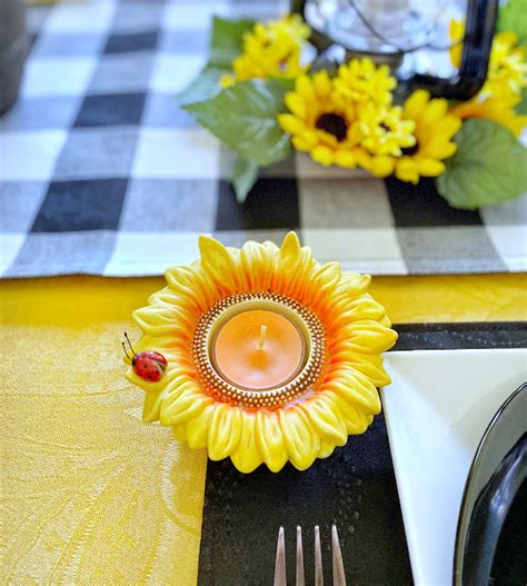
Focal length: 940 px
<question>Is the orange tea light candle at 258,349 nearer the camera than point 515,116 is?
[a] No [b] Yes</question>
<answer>b</answer>
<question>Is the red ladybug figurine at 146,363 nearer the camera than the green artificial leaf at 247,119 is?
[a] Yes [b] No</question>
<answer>a</answer>
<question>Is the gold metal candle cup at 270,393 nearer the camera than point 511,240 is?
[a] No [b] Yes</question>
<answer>b</answer>
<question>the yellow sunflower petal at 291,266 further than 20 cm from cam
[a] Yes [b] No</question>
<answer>a</answer>
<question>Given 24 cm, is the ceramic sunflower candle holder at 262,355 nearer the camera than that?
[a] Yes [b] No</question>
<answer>b</answer>
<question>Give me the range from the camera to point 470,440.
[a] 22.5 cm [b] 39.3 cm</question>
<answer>b</answer>
